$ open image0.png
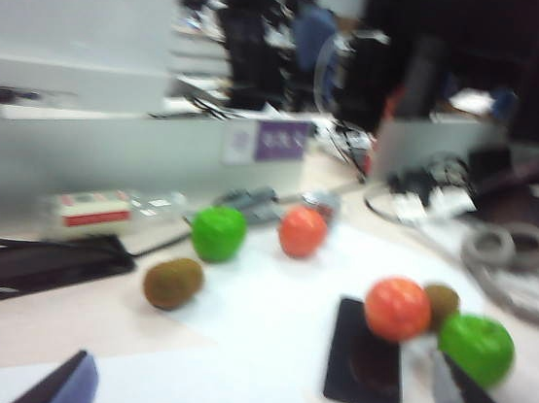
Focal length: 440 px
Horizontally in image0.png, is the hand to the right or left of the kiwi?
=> right
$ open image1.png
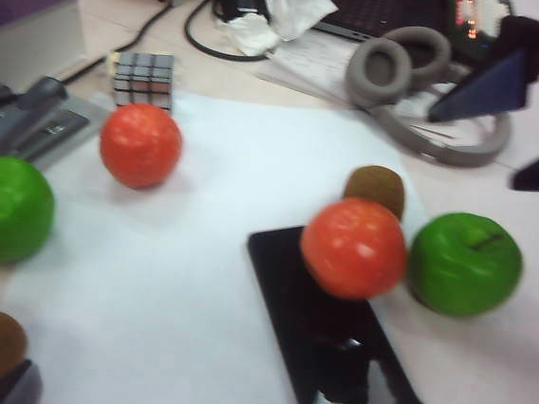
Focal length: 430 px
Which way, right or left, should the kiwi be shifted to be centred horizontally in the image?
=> left
